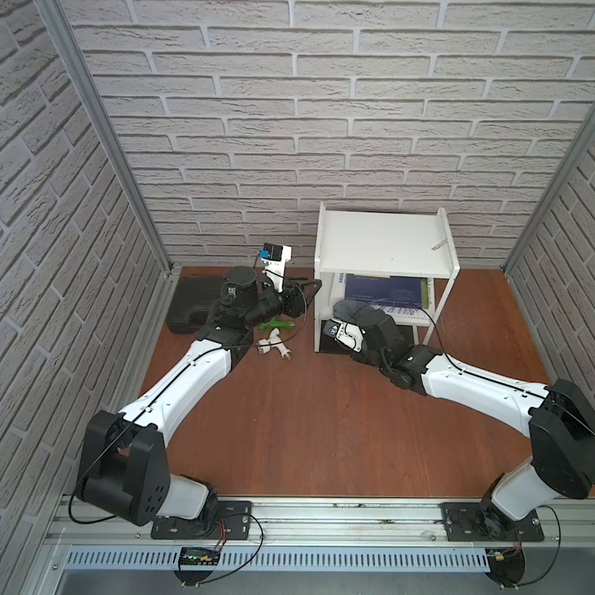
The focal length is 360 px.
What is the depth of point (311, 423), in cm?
89.2
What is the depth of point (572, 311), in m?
0.953
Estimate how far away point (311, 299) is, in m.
0.733
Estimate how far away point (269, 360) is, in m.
1.005
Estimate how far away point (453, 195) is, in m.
1.056
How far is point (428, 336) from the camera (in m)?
0.902
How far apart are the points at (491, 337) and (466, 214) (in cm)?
38.1
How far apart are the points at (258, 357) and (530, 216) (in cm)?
92.2
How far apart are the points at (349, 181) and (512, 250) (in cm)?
61.3
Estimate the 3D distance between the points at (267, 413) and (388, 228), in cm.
54.3
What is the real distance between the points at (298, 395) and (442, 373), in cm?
45.6
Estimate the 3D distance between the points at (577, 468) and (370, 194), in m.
0.824
